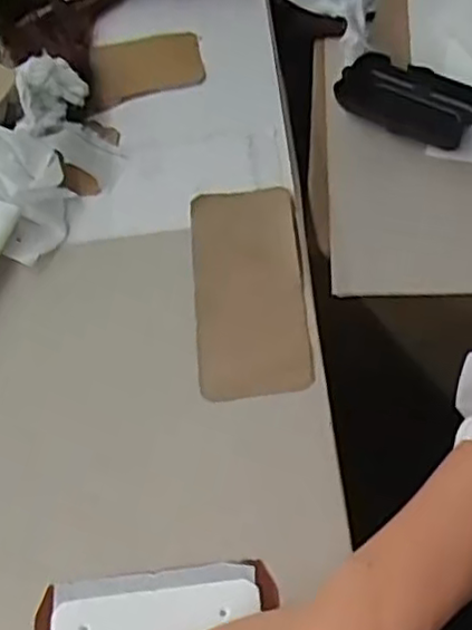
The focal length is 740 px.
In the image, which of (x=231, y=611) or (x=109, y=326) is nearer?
(x=231, y=611)

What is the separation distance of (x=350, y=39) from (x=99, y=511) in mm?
422

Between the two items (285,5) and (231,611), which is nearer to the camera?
(231,611)

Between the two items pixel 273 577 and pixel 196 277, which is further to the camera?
pixel 196 277

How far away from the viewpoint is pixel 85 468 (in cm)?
46.1

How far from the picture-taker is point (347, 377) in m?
0.480

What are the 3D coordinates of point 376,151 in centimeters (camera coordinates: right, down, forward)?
(10.7, -12.4, 57.2)

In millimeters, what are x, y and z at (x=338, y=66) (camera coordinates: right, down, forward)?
(82, -197, 606)

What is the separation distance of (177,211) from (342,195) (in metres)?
0.118

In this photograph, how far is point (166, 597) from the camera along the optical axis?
0.383 meters

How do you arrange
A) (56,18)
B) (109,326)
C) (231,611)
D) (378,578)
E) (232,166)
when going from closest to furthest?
(378,578), (231,611), (109,326), (232,166), (56,18)

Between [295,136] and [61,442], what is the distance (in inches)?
11.31

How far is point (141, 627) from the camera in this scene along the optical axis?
14.82 inches

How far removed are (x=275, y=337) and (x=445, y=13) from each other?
326mm

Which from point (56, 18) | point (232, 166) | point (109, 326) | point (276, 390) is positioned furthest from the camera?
point (56, 18)

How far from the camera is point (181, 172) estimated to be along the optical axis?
0.560m

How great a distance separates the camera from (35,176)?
0.543 metres

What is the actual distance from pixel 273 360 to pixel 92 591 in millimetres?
170

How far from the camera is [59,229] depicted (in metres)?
0.536

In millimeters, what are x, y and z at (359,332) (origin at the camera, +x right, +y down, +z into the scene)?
(85, 13, 505)

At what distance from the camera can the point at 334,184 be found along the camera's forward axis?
0.552 m

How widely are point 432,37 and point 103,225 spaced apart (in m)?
0.292

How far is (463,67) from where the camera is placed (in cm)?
57.4
